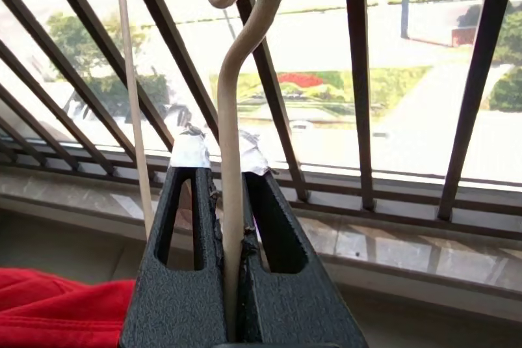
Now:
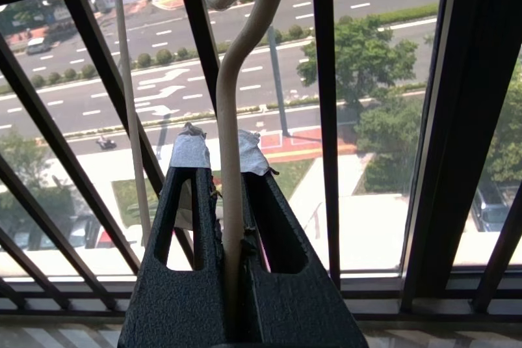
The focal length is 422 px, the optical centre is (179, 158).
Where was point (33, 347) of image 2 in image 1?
[119, 211]
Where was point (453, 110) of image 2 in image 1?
out of view
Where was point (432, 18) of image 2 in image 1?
out of view
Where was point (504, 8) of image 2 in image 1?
out of view
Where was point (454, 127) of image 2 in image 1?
out of view
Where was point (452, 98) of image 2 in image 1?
out of view
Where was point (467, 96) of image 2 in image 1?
out of view
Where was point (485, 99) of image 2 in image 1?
out of view
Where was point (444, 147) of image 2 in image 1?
out of view
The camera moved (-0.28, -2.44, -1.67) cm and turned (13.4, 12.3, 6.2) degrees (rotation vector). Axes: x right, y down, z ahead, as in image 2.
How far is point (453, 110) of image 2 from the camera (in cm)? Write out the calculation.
Match in image 1: out of view, so can't triangulate
Depth by eye ≈ 53.6 cm
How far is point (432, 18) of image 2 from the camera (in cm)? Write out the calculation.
Match in image 1: out of view, so can't triangulate
Depth by eye ≈ 48.6 cm
